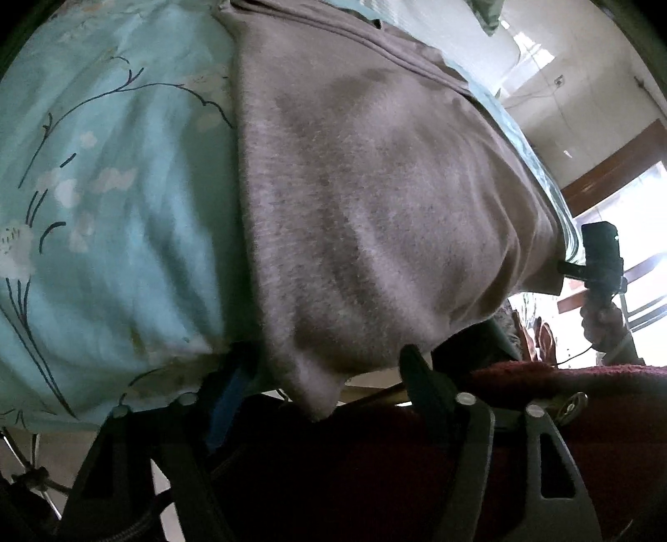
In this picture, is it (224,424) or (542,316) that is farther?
(542,316)

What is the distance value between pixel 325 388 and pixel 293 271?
0.06m

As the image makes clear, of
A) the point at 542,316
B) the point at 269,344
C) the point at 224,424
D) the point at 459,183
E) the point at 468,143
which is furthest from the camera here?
the point at 542,316

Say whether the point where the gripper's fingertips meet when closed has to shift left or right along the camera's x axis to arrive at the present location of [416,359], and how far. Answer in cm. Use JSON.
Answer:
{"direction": "right", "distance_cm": 3.5}

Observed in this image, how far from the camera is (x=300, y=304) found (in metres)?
0.10

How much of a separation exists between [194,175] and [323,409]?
0.11 meters

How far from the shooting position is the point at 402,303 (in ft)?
0.41

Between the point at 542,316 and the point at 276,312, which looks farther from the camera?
the point at 542,316

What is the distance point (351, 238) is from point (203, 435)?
0.304ft

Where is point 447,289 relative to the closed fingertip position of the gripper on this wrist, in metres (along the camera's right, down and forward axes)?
(0.075, -0.028, 0.020)

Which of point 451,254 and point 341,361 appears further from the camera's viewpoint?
point 451,254

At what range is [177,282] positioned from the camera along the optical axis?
7.9cm

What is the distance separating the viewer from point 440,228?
0.14 metres

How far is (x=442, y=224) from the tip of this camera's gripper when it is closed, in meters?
0.10

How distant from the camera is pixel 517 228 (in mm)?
216

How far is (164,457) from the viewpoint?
43 mm

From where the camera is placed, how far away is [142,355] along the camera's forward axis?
7.2 cm

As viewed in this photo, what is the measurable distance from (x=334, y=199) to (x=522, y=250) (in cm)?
22.8

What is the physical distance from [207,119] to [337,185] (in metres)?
0.07

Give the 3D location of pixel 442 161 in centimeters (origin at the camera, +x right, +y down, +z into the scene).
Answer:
(8.8, -9.1, 17.2)

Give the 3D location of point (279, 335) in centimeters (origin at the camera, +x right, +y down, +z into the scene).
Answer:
(-1.8, 2.1, 9.3)

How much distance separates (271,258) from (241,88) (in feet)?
0.30

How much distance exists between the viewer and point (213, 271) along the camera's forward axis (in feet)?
0.28

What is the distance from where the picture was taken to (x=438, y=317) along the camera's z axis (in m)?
0.15

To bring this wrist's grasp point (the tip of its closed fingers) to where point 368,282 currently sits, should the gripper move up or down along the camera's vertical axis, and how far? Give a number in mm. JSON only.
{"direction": "up", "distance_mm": 33}

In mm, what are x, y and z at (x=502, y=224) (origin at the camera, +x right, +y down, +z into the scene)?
(162, -51, 197)

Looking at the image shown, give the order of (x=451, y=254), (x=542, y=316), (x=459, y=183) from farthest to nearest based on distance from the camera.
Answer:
(x=542, y=316), (x=459, y=183), (x=451, y=254)
